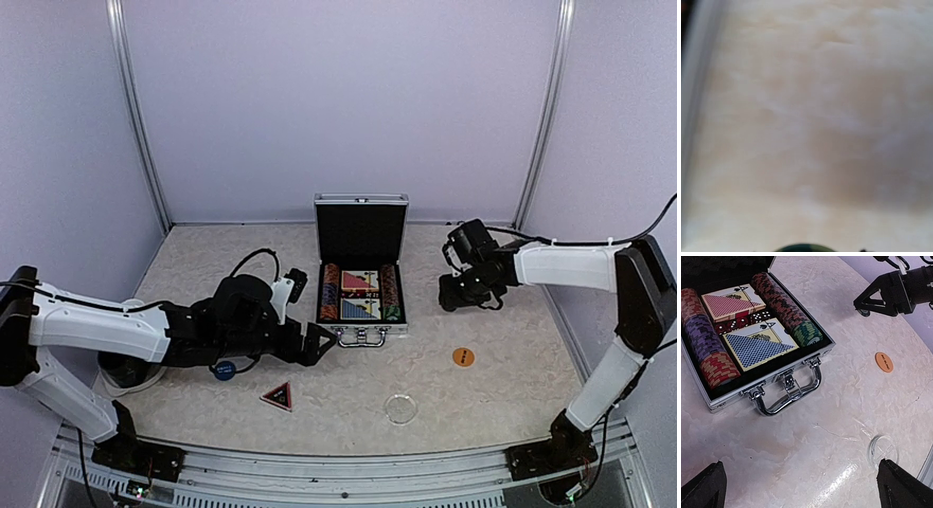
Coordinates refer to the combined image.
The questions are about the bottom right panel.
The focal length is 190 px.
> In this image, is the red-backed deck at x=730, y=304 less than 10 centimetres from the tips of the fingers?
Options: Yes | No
No
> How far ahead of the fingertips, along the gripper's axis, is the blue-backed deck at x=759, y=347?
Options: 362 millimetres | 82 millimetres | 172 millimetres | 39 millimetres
172 millimetres
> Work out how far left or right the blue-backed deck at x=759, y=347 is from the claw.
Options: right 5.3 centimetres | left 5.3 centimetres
left 5.3 centimetres
